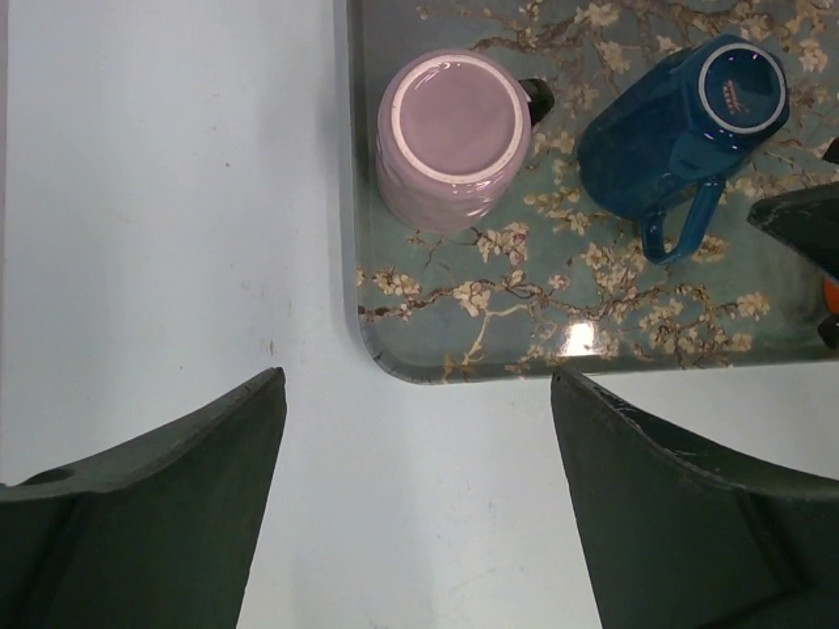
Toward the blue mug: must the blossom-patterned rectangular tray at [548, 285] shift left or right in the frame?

right

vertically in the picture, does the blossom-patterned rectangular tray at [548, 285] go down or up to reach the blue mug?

up

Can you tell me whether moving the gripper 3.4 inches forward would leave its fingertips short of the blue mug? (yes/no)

yes

